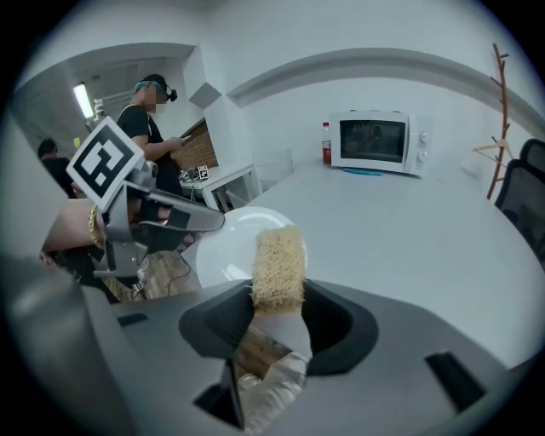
the point at (x=206, y=174) z-depth: 85.8 cm
farther from viewpoint the point at (x=288, y=202) vs the point at (x=274, y=130): The point at (x=274, y=130)
measured depth of the point at (x=366, y=187): 35.6 cm
